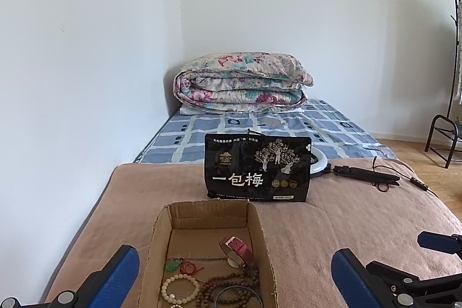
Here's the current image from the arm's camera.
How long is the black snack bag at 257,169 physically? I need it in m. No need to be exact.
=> 0.24 m
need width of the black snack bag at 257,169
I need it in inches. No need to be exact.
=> 6 in
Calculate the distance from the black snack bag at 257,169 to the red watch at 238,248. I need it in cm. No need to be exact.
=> 22 cm
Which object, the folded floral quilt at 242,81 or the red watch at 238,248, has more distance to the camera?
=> the folded floral quilt
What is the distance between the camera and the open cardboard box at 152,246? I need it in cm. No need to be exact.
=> 34 cm
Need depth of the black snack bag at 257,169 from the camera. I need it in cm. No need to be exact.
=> 52 cm
